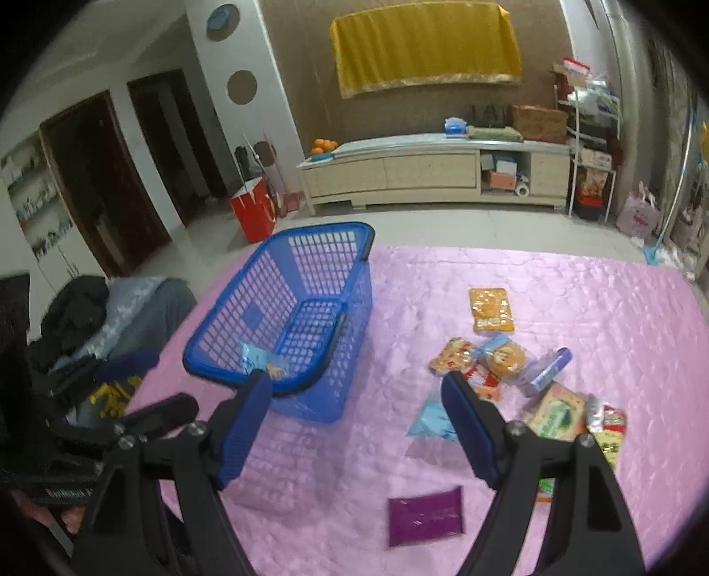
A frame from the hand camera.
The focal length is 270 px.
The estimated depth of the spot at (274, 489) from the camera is 9.4 inches.
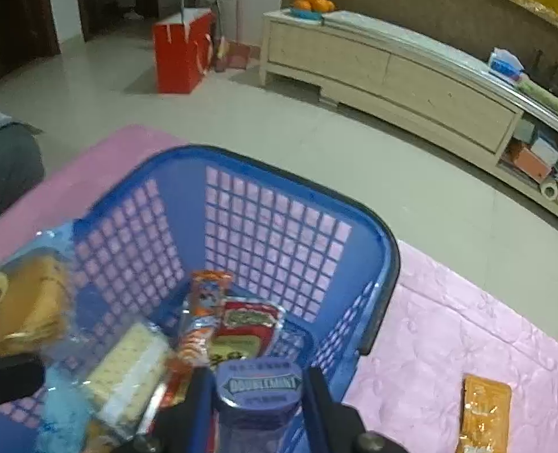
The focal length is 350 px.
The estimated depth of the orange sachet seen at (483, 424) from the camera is 8.9 inches.
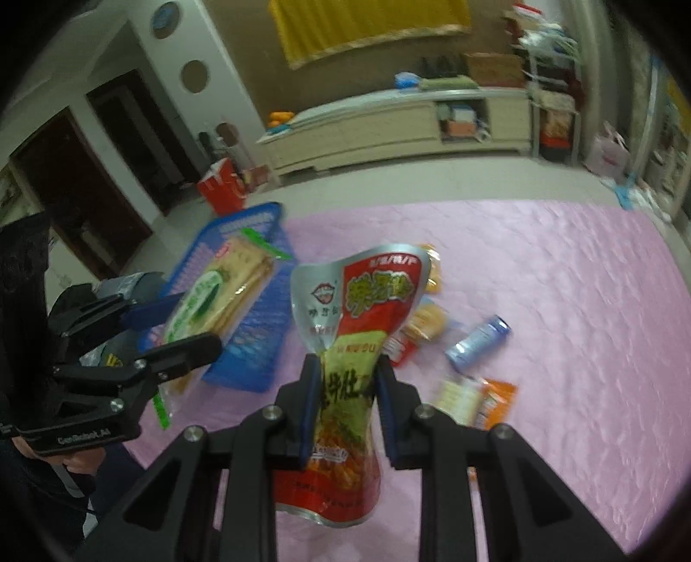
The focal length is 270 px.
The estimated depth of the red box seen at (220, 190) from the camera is 58.0 inches.
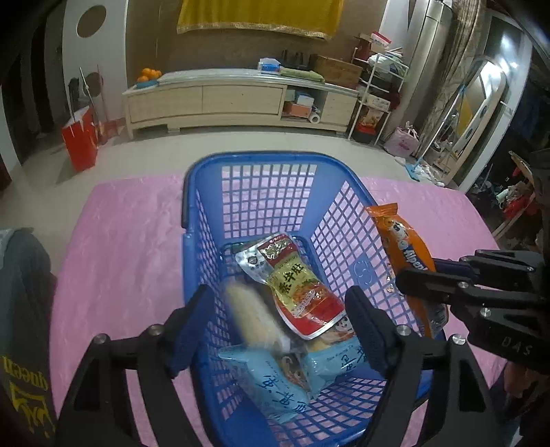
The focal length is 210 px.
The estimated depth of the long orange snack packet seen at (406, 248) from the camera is 4.5 inches.
